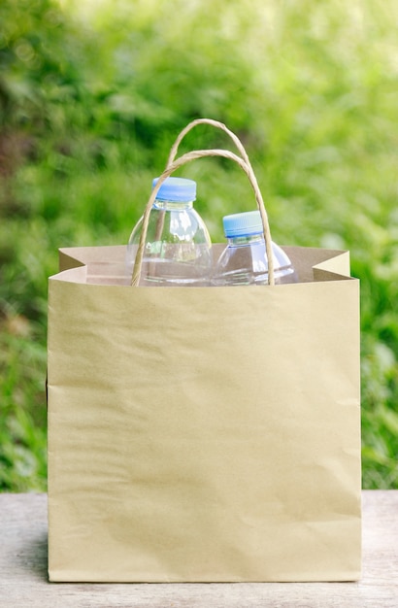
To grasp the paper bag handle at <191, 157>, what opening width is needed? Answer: Approximately 0.085 metres
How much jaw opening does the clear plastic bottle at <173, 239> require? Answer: Approximately 0.058 metres
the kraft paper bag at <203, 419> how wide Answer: Approximately 0.202 metres
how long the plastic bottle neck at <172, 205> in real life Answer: Approximately 0.028 metres
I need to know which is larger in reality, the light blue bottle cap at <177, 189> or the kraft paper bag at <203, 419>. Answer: The kraft paper bag
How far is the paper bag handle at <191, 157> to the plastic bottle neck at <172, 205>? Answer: Approximately 0.084 metres
